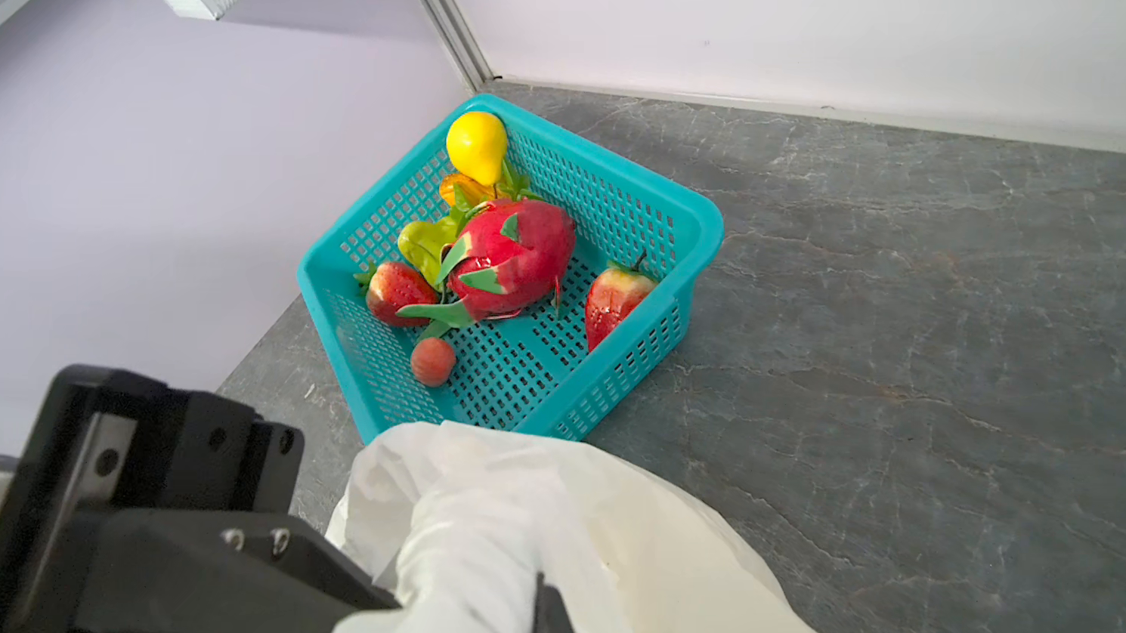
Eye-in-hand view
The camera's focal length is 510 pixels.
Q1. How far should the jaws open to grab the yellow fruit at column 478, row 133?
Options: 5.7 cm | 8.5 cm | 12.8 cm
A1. 5.7 cm

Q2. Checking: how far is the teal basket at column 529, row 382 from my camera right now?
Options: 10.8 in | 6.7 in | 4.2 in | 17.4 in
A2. 17.4 in

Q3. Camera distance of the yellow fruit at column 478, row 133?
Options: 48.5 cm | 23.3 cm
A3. 48.5 cm

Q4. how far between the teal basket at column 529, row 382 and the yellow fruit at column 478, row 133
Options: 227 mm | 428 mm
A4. 227 mm

